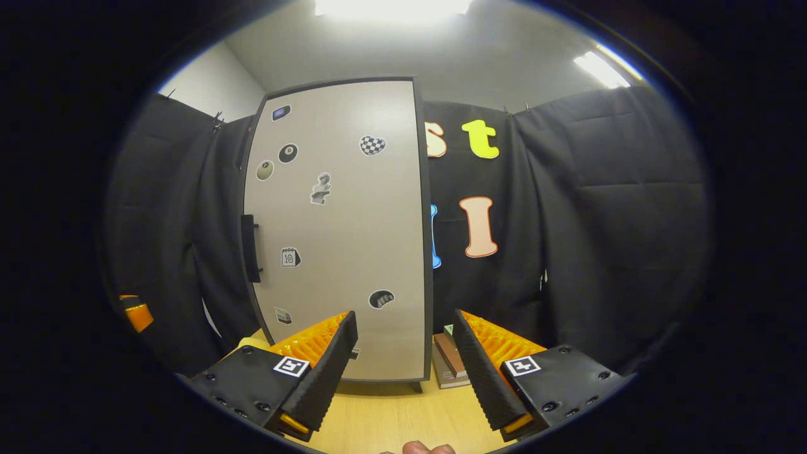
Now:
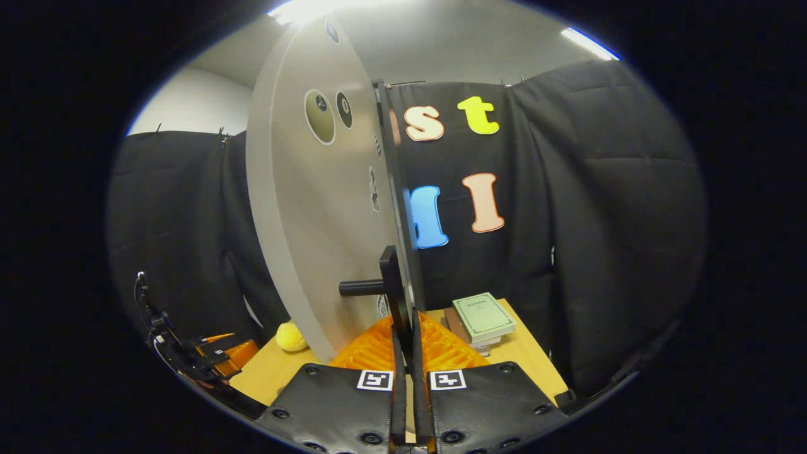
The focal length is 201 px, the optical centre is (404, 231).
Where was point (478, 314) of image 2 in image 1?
hidden
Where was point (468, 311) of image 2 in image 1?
hidden
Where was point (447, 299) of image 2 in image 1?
hidden
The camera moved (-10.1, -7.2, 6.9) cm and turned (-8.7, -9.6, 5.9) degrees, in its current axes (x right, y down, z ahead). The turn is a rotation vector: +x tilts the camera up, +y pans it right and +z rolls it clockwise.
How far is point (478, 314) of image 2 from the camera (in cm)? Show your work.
In image 1: hidden, so can't triangulate
Depth by eye ~ 67.0 cm
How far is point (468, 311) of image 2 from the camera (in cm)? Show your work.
In image 1: hidden, so can't triangulate
Depth by eye ~ 70.2 cm
